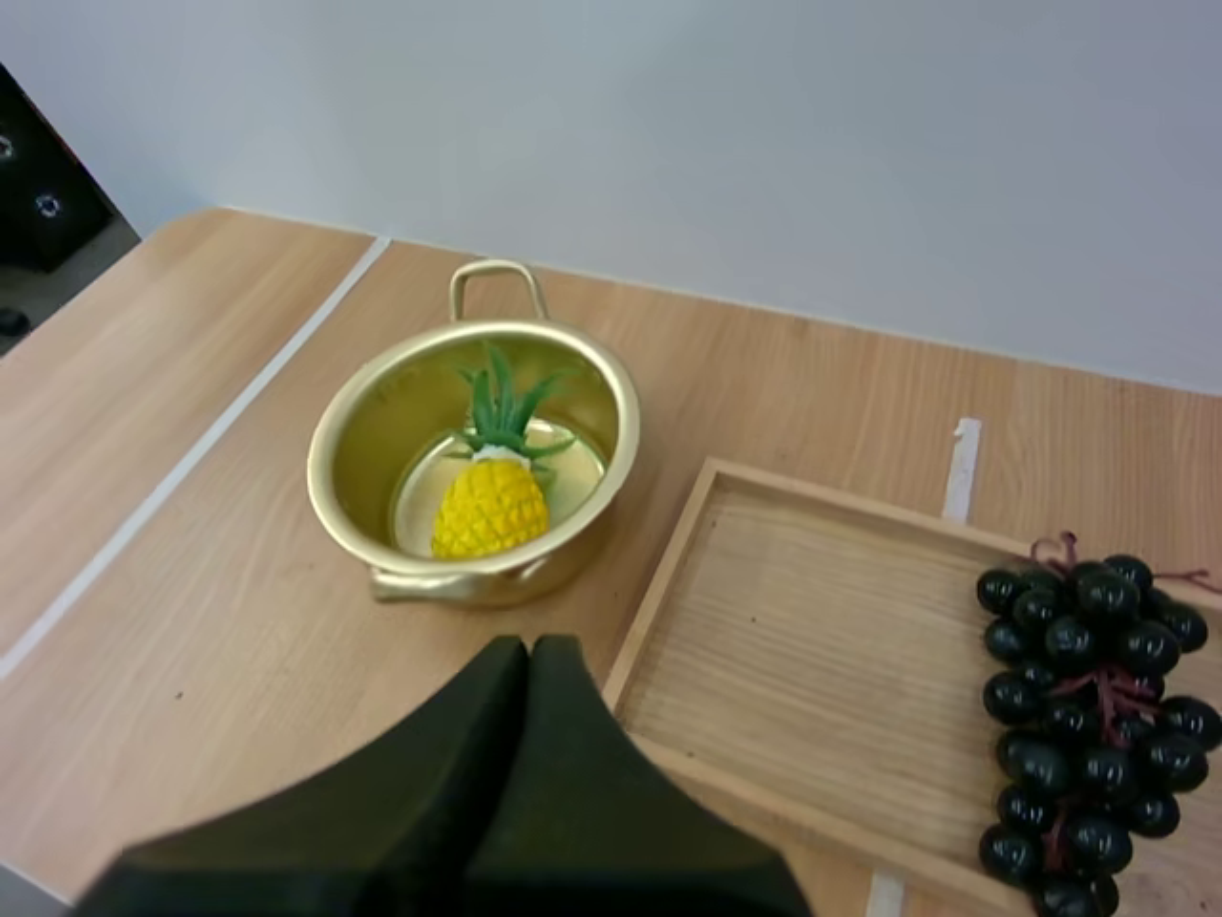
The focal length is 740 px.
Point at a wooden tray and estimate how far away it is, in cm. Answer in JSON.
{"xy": [804, 667], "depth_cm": 31.6}
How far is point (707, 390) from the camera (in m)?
0.421
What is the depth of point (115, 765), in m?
0.326
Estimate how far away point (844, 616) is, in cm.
32.8
